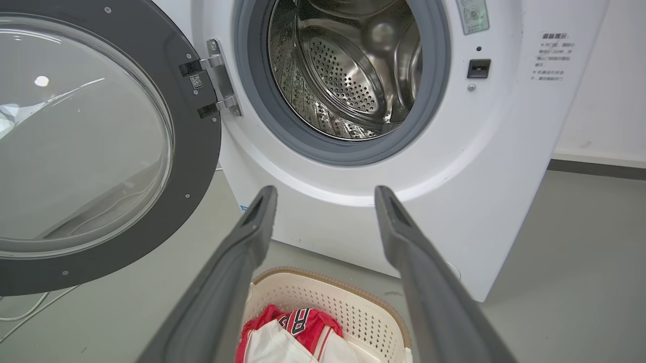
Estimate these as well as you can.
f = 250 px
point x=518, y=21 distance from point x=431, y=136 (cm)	16.0
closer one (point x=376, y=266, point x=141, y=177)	point x=141, y=177
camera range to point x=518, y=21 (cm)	24.3
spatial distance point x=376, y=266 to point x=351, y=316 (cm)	14.0
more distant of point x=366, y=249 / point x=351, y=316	point x=366, y=249
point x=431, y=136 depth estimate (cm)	36.3
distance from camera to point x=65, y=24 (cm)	30.2
